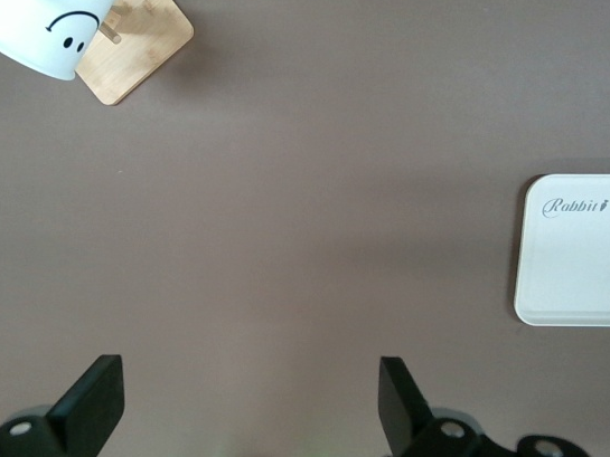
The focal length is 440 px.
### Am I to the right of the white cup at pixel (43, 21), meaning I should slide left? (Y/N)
Y

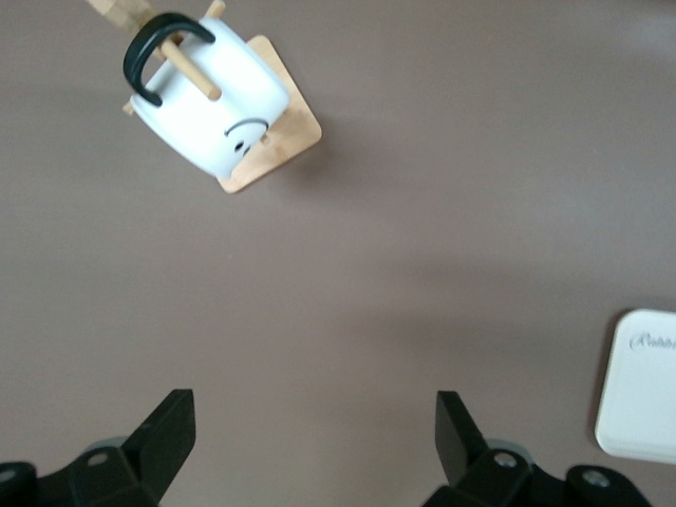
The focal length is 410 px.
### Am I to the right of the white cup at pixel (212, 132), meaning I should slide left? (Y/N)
Y

